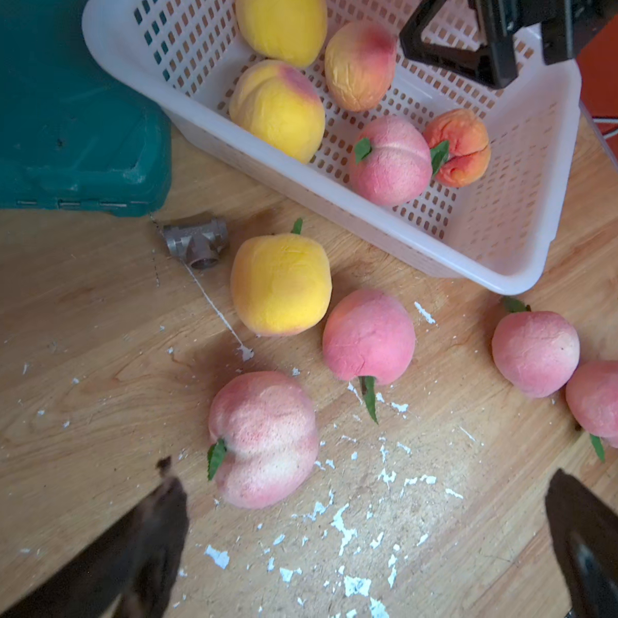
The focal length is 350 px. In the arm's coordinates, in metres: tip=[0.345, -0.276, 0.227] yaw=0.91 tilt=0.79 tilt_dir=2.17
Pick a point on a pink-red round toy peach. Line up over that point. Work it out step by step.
Pink-red round toy peach: pixel (262, 417)
Spot straight below the gripper: (292, 443)
Offset right in the picture: about -0.019 m
Offset up in the picture: about 0.015 m
Picture right, in the arm's axes = (cos(yaw), sin(yaw)) = (cos(0.91), sin(0.91)) = (0.614, 0.790)
Picture up, in the arm's axes = (-sin(yaw), cos(yaw)) = (-0.790, 0.614)
Move = offset right * picture right + offset up * picture up = -0.019 * (0.614, 0.790) + 0.015 * (-0.790, 0.614) = (-0.024, -0.006) m
New position = tip + move = (0.345, -0.276) + (-0.024, -0.006) = (0.321, -0.282) m
Length of the move = sqrt((-0.024)^2 + (-0.006)^2) = 0.025 m
Lined up to begin with (within 0.02 m)? 0.025 >= 0.02, so no
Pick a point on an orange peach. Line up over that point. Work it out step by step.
Orange peach: pixel (458, 127)
Spot straight below the gripper: (292, 443)
Offset right in the picture: about 0.139 m
Offset up in the picture: about 0.253 m
Picture right, in the arm's axes = (cos(yaw), sin(yaw)) = (cos(0.91), sin(0.91)) = (0.614, 0.790)
Picture up, in the arm's axes = (-sin(yaw), cos(yaw)) = (-0.790, 0.614)
Move = offset right * picture right + offset up * picture up = 0.139 * (0.614, 0.790) + 0.253 * (-0.790, 0.614) = (-0.115, 0.265) m
New position = tip + move = (0.345, -0.276) + (-0.115, 0.265) = (0.230, -0.011) m
Length of the move = sqrt((-0.115)^2 + 0.265^2) = 0.289 m
Lined up to begin with (within 0.02 m)? 0.289 >= 0.02, so no
